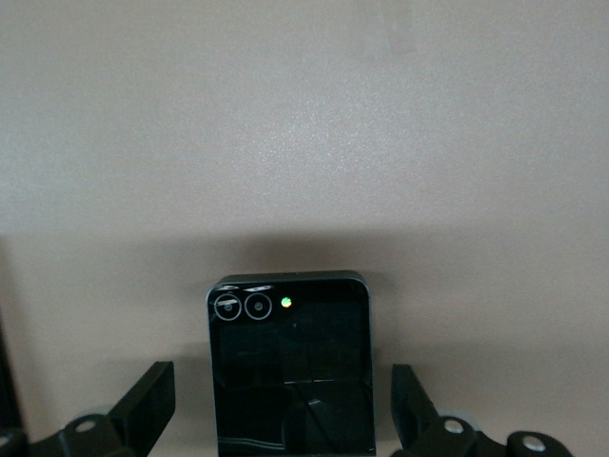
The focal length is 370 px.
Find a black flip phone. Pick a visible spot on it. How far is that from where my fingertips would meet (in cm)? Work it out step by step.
Where the fingertips would meet: pixel (284, 372), depth ≈ 16.4 cm
Black flip phone: pixel (289, 367), depth ≈ 15.6 cm
Ahead = object depth - fingertip depth = 15.6 - 16.4 = -0.8 cm
Right of the fingertips ≈ 0.3 cm
Down from the fingertips ≈ -0.5 cm
Total distance = sqrt(ahead^2 + right^2 + down^2) = sqrt((-0.8)^2 + 0.3^2 + (-0.5)^2) = 1.0 cm
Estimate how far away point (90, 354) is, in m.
0.178
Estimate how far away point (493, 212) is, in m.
0.166
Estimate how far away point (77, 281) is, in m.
0.175
